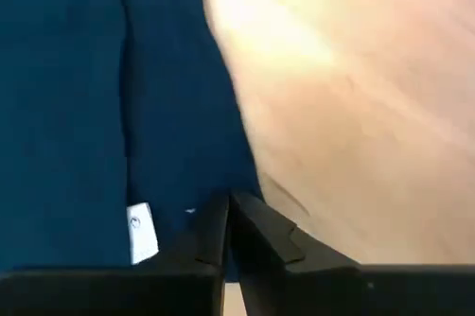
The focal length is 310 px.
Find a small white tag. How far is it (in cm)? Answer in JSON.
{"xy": [140, 232], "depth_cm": 11.4}
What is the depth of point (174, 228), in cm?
11.0
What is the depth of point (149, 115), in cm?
10.8
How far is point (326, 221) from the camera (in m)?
0.095
